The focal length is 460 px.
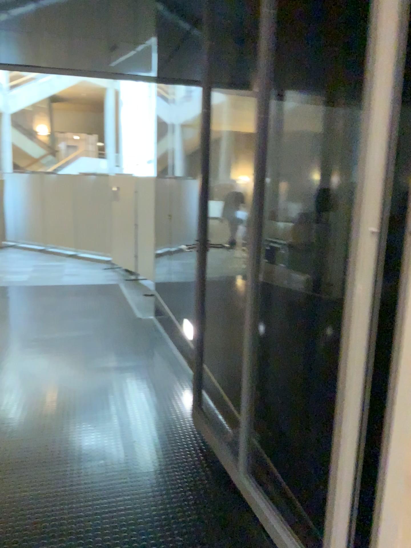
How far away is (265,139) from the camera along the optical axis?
1712 mm

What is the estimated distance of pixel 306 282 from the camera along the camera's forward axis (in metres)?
1.76

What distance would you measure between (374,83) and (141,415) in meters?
2.38

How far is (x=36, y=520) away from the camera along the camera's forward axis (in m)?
1.95

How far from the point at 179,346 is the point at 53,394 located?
112 cm

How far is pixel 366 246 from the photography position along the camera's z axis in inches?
50.0

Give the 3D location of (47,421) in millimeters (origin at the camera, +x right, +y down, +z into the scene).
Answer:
(-975, 914, 2809)

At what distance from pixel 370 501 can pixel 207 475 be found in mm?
984

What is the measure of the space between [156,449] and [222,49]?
2.12 metres

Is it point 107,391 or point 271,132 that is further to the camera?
point 107,391

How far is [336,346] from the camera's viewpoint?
5.12 ft

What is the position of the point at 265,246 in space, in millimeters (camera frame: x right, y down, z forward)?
(228, -101, 1768)

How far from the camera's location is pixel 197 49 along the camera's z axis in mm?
3691

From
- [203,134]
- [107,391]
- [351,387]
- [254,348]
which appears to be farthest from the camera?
[107,391]

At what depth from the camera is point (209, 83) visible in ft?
7.62

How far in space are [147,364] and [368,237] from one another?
9.57ft

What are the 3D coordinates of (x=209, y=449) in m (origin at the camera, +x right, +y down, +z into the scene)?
(0.02, 0.95, 2.46)

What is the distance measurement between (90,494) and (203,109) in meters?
1.97

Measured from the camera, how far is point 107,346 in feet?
13.9

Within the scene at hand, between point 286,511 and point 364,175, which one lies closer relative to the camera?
point 364,175

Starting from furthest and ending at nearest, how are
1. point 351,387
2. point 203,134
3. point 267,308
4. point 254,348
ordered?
point 203,134, point 254,348, point 267,308, point 351,387

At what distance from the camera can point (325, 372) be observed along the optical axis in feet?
5.51

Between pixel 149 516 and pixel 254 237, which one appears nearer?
pixel 254 237
